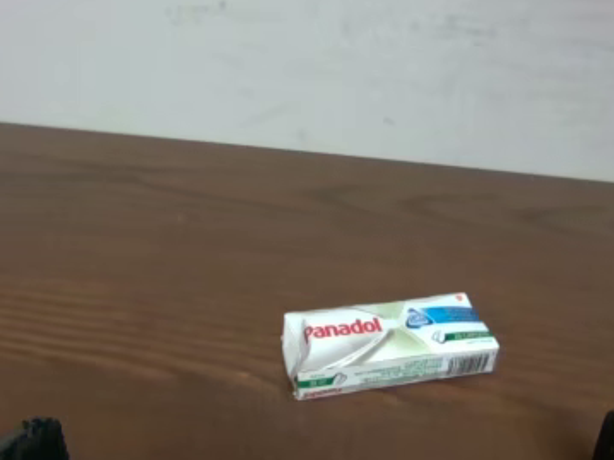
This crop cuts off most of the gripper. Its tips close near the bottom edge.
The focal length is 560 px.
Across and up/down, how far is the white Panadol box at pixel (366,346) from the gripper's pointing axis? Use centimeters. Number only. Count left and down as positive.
-2.7, 11.9

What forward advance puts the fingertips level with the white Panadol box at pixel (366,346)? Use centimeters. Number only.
18.9

